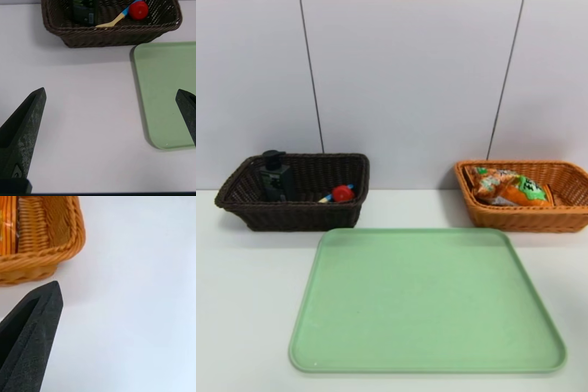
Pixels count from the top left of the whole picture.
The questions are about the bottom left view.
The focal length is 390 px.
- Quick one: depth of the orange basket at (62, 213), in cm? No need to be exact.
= 47
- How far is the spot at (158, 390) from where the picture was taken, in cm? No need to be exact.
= 43
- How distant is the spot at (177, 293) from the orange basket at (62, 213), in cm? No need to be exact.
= 17
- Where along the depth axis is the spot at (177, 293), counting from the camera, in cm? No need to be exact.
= 50
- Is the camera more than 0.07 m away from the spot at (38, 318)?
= yep
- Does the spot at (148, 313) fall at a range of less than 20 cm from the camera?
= nope
